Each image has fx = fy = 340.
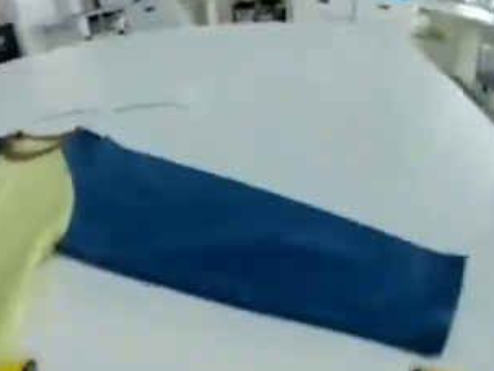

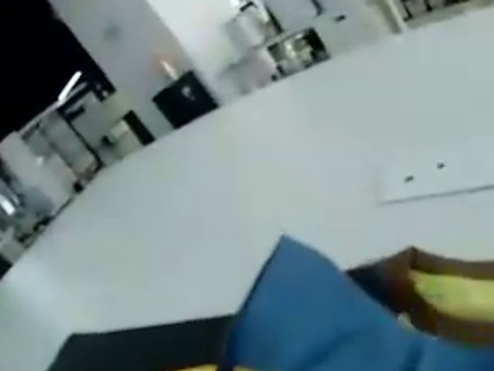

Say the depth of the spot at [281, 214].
approximately 15.4 inches
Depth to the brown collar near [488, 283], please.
approximately 6.8 inches
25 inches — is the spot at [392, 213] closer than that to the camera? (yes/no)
yes
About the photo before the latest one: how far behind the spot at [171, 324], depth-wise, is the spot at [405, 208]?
approximately 2.9 inches
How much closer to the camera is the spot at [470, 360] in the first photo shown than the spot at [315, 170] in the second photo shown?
10.8 inches
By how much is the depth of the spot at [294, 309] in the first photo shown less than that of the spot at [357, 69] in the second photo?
18.1 inches
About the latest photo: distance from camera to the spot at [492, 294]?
approximately 6.5 inches
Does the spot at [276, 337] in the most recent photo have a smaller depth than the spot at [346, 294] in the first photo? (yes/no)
yes
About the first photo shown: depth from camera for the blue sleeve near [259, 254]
approximately 9.4 inches
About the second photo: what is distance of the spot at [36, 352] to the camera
approximately 17.6 inches
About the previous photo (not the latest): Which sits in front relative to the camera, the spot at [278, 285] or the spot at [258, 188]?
the spot at [278, 285]
